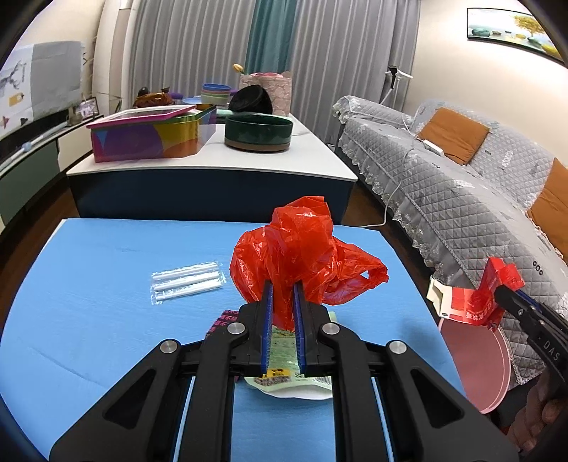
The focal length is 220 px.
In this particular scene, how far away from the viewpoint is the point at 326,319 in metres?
0.086

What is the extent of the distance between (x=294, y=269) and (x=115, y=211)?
40.1cm

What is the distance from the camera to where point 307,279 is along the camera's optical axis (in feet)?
0.383

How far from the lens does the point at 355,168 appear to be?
1368 millimetres

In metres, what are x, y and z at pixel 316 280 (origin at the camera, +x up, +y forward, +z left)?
(-0.027, 0.119, -0.018)

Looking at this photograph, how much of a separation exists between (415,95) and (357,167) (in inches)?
52.84

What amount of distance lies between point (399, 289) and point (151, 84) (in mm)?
2389

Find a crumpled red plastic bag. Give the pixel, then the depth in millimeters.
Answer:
(302, 249), 109 millimeters

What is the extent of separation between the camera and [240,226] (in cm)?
36.6

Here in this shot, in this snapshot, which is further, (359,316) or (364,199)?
(364,199)

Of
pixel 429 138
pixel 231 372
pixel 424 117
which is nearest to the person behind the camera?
pixel 231 372

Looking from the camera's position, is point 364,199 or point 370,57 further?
point 370,57

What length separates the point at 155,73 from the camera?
4.562 ft

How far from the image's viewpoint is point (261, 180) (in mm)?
343

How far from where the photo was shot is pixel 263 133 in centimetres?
37.6

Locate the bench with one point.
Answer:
(89, 284)

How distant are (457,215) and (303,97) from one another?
1.782 meters

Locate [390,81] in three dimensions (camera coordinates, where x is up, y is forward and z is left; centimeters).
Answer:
(151.2, 163.4, -107.6)

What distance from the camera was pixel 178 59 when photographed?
4.495 feet
